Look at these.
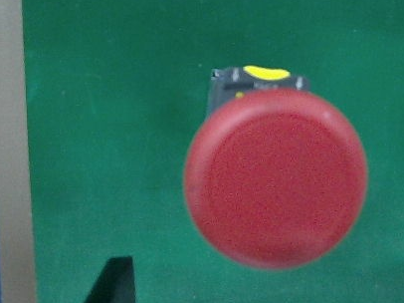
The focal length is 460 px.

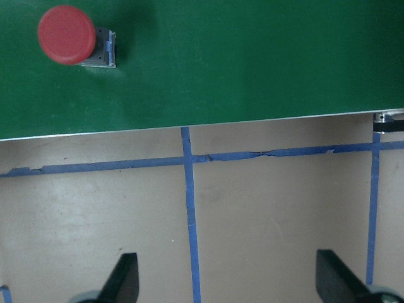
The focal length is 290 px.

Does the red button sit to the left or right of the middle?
Left
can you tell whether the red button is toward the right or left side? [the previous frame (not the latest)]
Right
